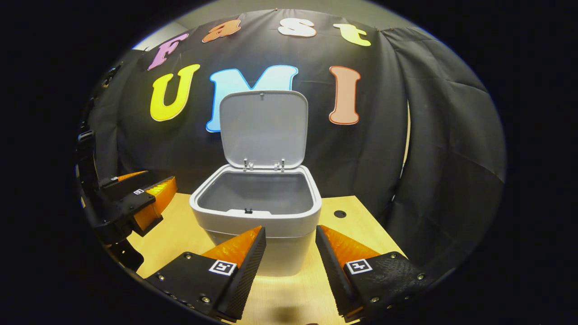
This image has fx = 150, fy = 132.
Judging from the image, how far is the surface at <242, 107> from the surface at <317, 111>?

~0.337 m

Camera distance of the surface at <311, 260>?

~0.332 m

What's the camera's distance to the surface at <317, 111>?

~0.513 m

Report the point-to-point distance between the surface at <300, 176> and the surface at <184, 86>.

~0.644 m

